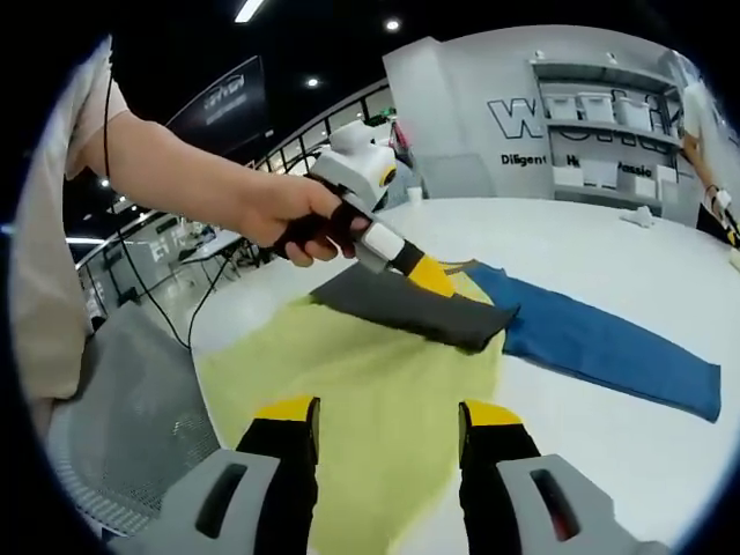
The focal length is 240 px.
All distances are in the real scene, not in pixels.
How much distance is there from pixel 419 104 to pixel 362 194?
9.328 ft

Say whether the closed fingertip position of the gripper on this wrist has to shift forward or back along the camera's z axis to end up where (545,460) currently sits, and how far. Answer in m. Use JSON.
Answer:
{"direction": "back", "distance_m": 0.079}

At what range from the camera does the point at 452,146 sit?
224.8 centimetres

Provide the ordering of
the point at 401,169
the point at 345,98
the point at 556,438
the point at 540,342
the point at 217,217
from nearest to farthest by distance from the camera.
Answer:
the point at 556,438
the point at 217,217
the point at 540,342
the point at 401,169
the point at 345,98

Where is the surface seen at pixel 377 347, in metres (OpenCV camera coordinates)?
(-0.006, 0.064, 0.271)

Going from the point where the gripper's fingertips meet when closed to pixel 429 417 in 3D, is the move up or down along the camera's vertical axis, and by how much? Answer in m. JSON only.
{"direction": "down", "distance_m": 0.048}

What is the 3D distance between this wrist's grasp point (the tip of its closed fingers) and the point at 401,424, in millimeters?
73

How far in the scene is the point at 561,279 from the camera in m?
0.305

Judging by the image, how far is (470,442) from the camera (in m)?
0.069

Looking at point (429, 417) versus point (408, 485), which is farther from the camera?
point (429, 417)

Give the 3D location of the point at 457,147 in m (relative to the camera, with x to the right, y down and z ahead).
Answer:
(0.797, -1.540, 2.232)

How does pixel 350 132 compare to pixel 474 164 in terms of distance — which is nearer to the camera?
pixel 350 132

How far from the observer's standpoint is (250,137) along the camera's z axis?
617mm

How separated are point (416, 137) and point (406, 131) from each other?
0.155 meters

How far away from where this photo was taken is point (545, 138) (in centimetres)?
133.3

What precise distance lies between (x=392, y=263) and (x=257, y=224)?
135 millimetres

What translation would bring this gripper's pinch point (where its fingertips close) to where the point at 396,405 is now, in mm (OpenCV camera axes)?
(0, 44, 68)

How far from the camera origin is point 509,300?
29.0 centimetres

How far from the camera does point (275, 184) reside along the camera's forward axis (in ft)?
0.628

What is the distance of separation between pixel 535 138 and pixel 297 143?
486.3 centimetres

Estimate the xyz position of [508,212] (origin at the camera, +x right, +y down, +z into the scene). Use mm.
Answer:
(410, -257, 703)

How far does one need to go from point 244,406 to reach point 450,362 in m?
0.227

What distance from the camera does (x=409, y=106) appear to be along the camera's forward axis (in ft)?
7.347

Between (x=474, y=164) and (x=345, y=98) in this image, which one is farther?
(x=345, y=98)

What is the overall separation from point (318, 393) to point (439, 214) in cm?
75.7

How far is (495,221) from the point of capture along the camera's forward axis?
2.073 feet

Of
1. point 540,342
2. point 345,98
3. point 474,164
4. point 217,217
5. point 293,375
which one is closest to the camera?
point 217,217
